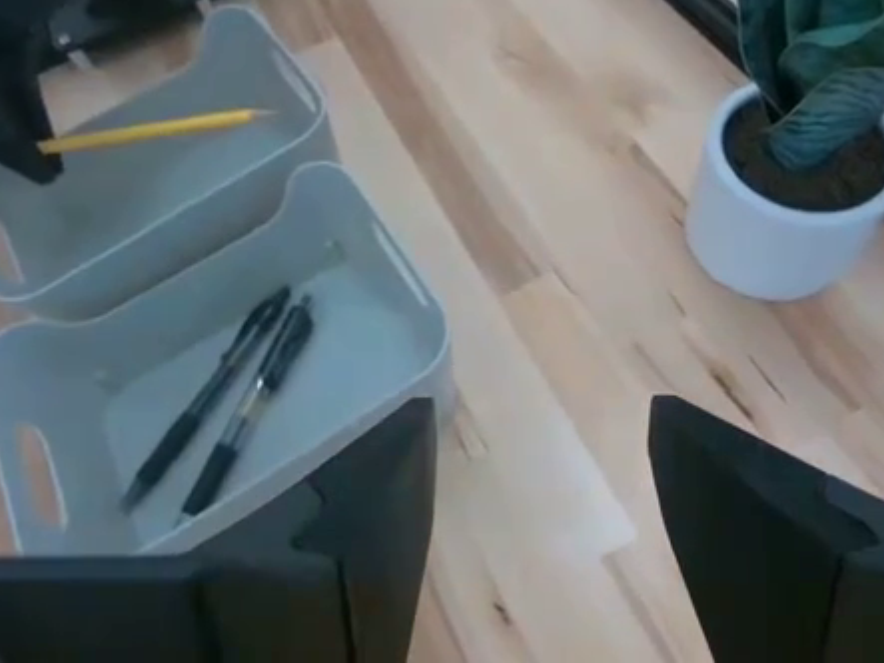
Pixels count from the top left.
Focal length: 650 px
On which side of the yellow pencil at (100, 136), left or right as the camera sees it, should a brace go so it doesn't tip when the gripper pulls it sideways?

right

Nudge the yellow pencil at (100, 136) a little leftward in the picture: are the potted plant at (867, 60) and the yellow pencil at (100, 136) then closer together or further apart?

further apart

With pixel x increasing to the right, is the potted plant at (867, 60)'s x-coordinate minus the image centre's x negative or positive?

positive

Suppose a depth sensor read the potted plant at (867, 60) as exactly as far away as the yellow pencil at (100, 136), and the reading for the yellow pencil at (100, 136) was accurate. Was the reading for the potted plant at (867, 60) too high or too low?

too high

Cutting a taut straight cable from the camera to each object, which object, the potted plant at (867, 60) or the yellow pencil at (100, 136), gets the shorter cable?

the potted plant

